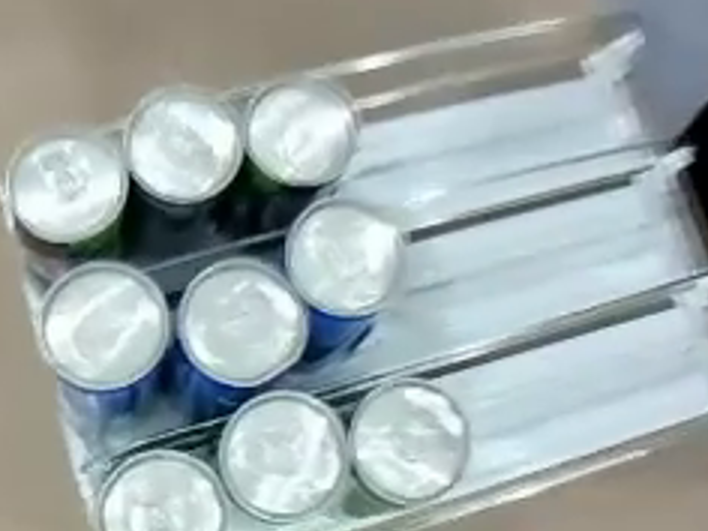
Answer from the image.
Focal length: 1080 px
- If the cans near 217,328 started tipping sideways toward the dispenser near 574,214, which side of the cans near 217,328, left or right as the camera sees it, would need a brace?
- right
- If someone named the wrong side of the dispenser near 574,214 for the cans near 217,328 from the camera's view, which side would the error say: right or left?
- right
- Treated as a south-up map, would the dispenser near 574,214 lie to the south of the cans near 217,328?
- yes
